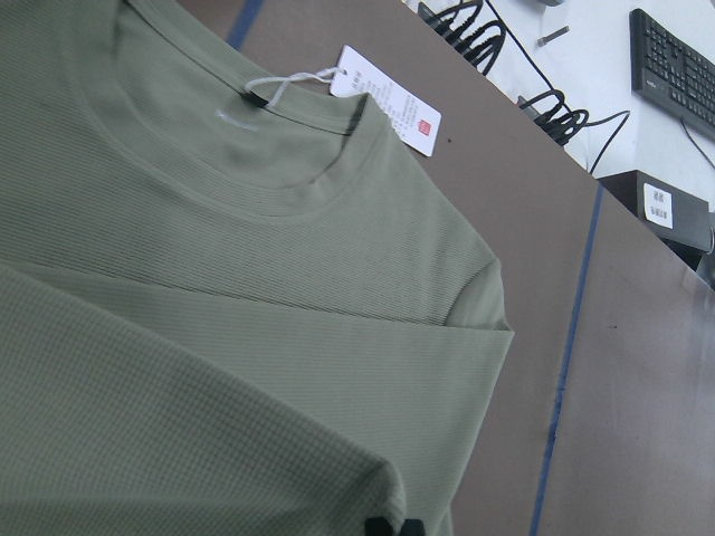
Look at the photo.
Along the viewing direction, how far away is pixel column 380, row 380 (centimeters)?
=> about 36.2cm
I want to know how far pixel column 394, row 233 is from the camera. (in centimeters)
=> about 38.2cm
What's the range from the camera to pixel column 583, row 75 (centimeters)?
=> about 74.1cm
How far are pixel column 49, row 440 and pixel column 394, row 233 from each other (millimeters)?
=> about 256mm
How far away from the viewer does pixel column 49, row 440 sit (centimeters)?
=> about 18.2cm
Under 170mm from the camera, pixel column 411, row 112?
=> no
